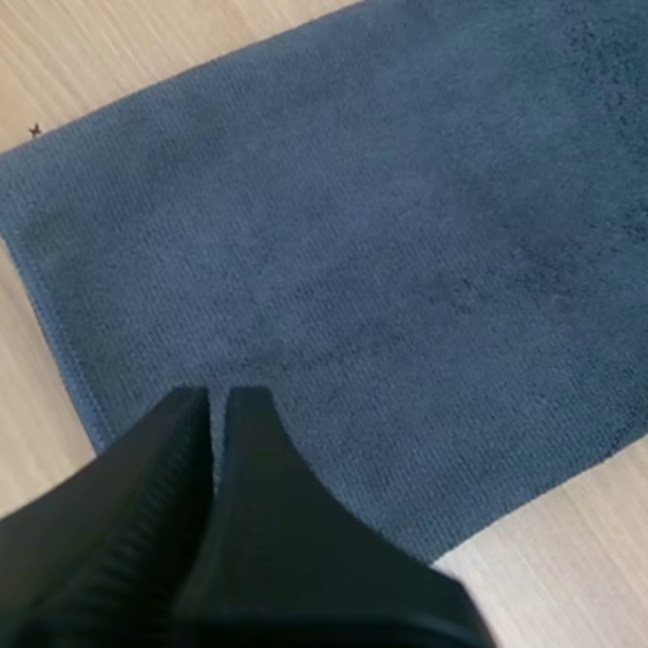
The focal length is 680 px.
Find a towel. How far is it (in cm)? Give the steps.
Position in the image: (456, 233)
Opposite edges: (355, 6), (567, 477)
Span in the image = sqrt((567 - 355)^2 + (477 - 6)^2) = 517 px
Actual span: about 19.6 cm
Depth = focal length * actual span / span in the image = 680 * 19.6 / 517 = 25.8 cm
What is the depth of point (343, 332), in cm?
24.0
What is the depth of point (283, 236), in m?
0.25
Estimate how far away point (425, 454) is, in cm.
23.1
